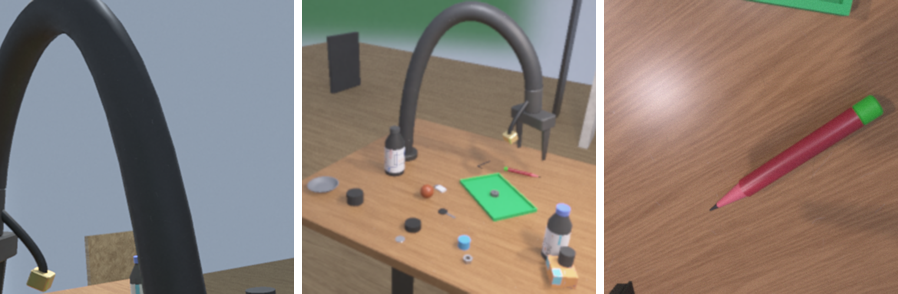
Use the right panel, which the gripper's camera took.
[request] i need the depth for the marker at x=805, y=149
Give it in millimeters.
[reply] 139 mm.
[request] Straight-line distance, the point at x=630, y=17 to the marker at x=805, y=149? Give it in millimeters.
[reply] 110 mm.
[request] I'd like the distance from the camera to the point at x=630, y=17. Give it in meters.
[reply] 0.131 m.
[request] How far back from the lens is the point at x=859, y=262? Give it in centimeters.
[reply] 18.8 cm.
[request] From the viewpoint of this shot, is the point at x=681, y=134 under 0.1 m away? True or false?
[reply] False.
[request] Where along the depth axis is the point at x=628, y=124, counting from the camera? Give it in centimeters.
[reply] 15.7 cm.
